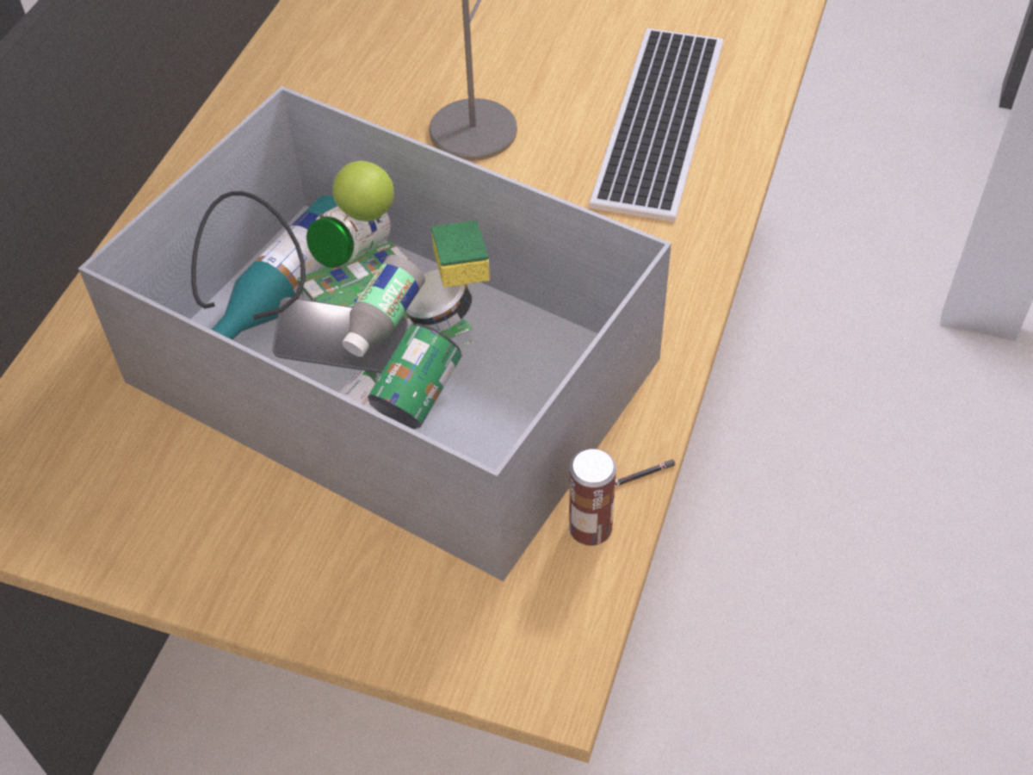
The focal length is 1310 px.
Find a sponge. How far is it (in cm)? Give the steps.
Position in the image: (460, 253)
Opposite edges: (436, 257), (485, 250)
Apparent span = sqrt((485 - 436)**2 + (257 - 250)**2) = 49 px
Real span ~ 6.2 cm
Depth = focal length * real span / apparent span = 1310 * 6.2 / 49 = 165.8 cm
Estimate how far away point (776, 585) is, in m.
2.519
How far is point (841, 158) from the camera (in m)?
3.270
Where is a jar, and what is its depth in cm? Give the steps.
Position in the image: (344, 238)
Opposite edges: (334, 207), (361, 255)
Apparent span = sqrt((361 - 334)**2 + (255 - 207)**2) = 55 px
Real span ~ 7.2 cm
Depth = focal length * real span / apparent span = 1310 * 7.2 / 55 = 171.5 cm
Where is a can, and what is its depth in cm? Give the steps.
Position in the image: (591, 497)
Opposite edges: (569, 496), (614, 498)
Apparent span = sqrt((614 - 569)**2 + (498 - 496)**2) = 45 px
Real span ~ 5.2 cm
Depth = focal length * real span / apparent span = 1310 * 5.2 / 45 = 151.4 cm
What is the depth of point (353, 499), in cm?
162.7
